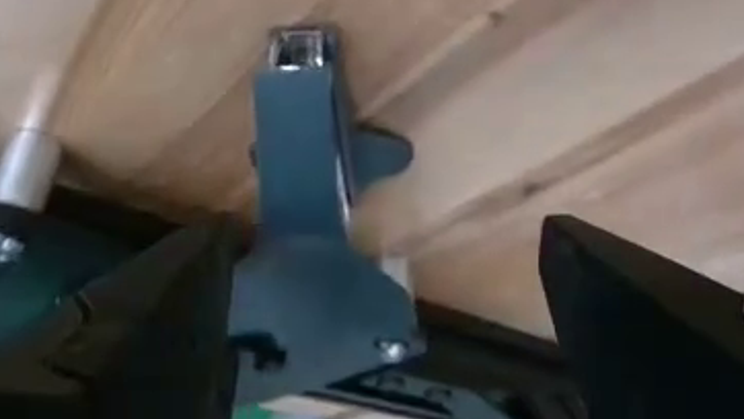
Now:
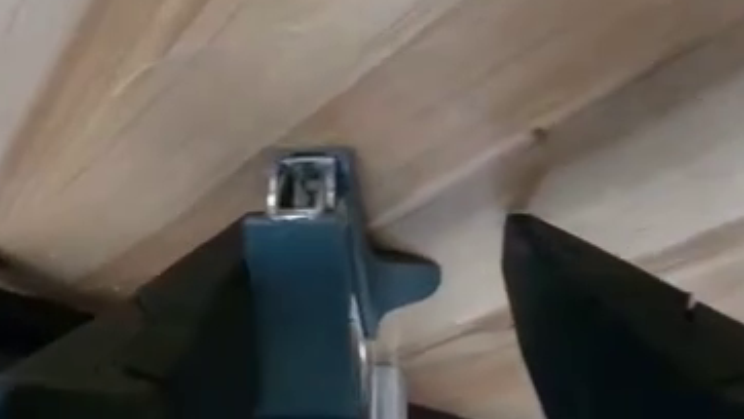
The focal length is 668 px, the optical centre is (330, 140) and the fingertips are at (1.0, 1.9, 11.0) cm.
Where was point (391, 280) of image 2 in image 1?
[370, 149]
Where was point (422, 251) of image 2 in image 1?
[401, 132]
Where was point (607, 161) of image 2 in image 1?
[558, 37]
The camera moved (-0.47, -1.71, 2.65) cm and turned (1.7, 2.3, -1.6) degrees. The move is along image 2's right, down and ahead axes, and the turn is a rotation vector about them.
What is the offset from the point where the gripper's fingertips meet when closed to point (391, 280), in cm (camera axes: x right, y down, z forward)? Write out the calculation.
Match in image 1: (370, 149)
Lens distortion: small
Corrected for the turn = (370, 149) rotated by (-1.7, -2.3, 1.6) degrees = (343, 170)
Parallax in y = 170 - 280 = -110 px
Pixels from centre = 170 - 140 = 30 px
Depth = (focal length * move down - pixels from centre * move ahead) / parallax = (668 * (-1.71) - 30 * 2.65) / (-110) = (-1142.28 - 79.5) / (-110) = -1221.78 / (-110) = 11.1 cm
Right of the camera = (x - centre x) * depth / focal length = (391 - 330) * 11.1 / 668 = 1.0 cm
Down from the camera = (y - centre y) * depth / focal length = (280 - 140) * 11.1 / 668 = 2.3 cm
Offset = (right, down, depth) - fingertips = (1.0, 2.3, 11.1) - (1.0, 1.9, 11.0) = (0.0, 0.4, 0.1) cm
Would closing now pinch that exact spot? yes
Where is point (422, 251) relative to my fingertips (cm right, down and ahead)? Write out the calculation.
Match in image 1: (401, 132)
Lens distortion: small
Corrected for the turn = (401, 132) rotated by (-1.7, -2.3, 1.6) degrees = (374, 153)
Parallax in y = 153 - 251 = -98 px
Pixels from centre = 153 - 140 = 13 px
Depth = (focal length * move down - pixels from centre * move ahead) / parallax = (668 * (-1.71) - 13 * 2.65) / (-98) = (-1142.28 - 34.45) / (-98) = -1176.73 / (-98) = 12.0 cm
Right of the camera = (x - centre x) * depth / focal length = (422 - 330) * 12.0 / 668 = 1.7 cm
Down from the camera = (y - centre y) * depth / focal length = (251 - 140) * 12.0 / 668 = 2.0 cm
Offset = (right, down, depth) - fingertips = (1.7, 2.0, 12.0) - (1.0, 1.9, 11.0) = (0.7, 0.1, 1.0) cm
Would closing now pinch that exact spot? maybe
